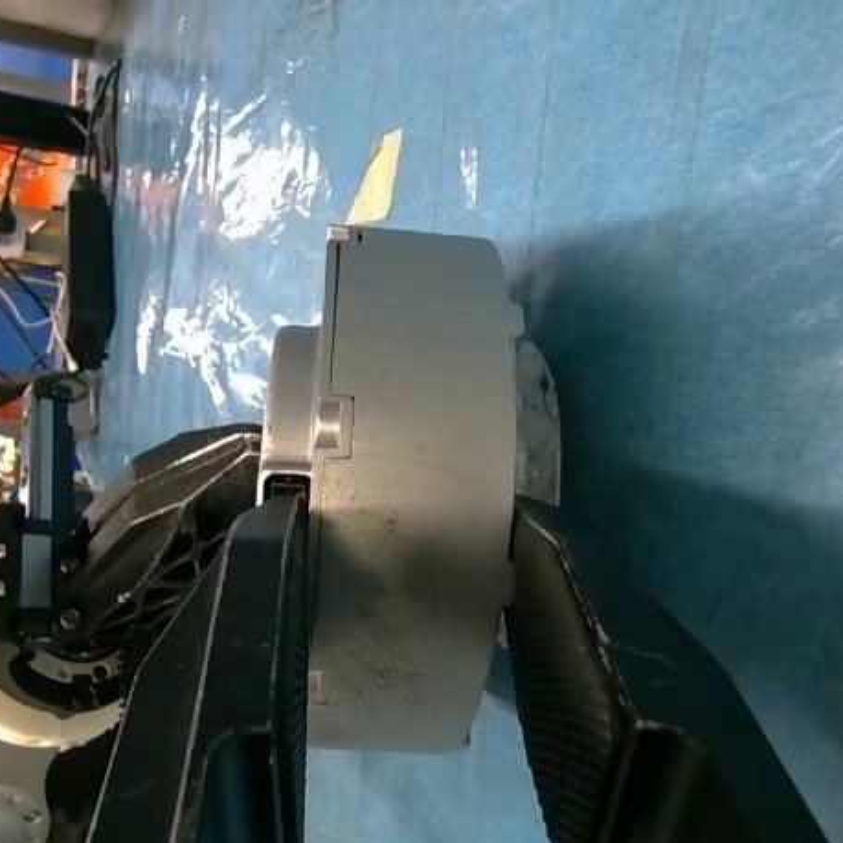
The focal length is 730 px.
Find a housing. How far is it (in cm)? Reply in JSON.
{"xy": [408, 517], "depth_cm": 8.8}
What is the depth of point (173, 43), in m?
0.52
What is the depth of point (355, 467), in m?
0.09
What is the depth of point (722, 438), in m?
0.10
